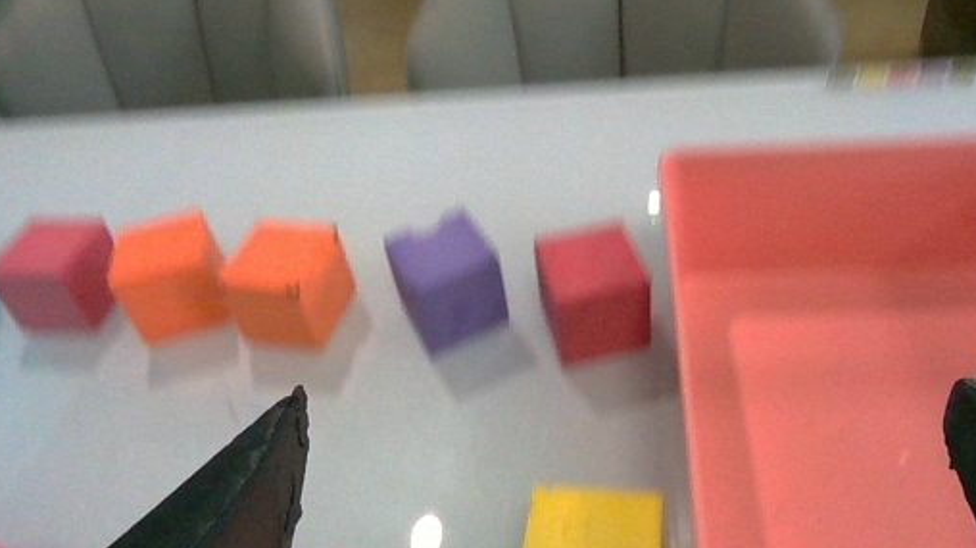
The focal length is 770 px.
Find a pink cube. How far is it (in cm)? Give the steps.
Pixel: (50, 277)
Edge pixels: (49, 218), (49, 329)
Size in pixels = 329 - 218 = 111 px
Physical size: about 8.2 cm
Distance = focal length * physical size / size in pixels = 770 * 8.2 / 111 = 56.9 cm
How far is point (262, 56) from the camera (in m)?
0.964
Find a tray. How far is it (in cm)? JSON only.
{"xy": [852, 277], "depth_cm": 51.9}
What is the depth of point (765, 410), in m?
0.448
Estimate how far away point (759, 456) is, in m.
0.425
